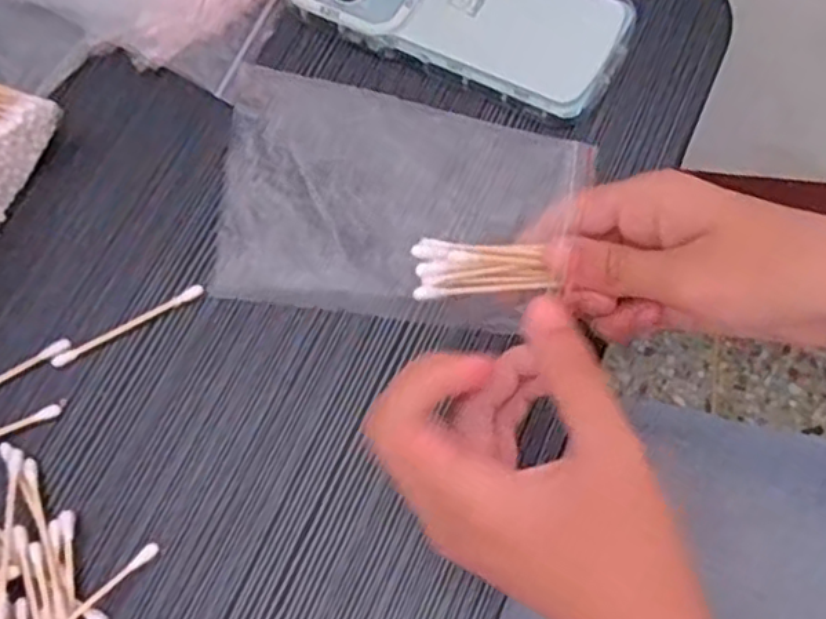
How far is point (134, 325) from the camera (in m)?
0.357
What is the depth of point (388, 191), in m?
0.286
